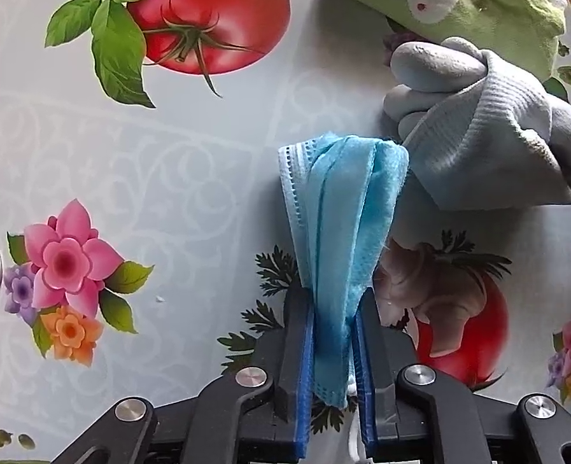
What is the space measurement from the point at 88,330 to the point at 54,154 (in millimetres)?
65

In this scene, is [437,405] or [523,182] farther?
[523,182]

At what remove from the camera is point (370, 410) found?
7.5 cm

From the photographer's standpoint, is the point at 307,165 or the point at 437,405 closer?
the point at 437,405

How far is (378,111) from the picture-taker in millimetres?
150

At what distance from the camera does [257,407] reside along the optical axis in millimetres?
78

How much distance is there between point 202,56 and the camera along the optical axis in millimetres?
138

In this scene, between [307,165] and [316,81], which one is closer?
[307,165]

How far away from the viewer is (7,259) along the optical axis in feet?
0.398

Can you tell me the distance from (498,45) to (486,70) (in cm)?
4.1

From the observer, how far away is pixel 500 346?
154mm

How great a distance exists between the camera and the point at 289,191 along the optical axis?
118 mm

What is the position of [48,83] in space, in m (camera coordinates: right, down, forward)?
(-0.096, -0.056, 0.126)

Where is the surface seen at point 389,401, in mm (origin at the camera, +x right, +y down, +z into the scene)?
(21, 36, 75)

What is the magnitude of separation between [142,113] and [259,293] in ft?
0.257

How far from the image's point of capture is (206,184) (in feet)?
0.449

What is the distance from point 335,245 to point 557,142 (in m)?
0.093

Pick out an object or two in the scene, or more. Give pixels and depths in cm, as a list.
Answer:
- folded blue face mask (342, 232): 10.2 cm
- floral tablecloth (76, 154): 12.8 cm
- grey glove (484, 129): 11.0 cm
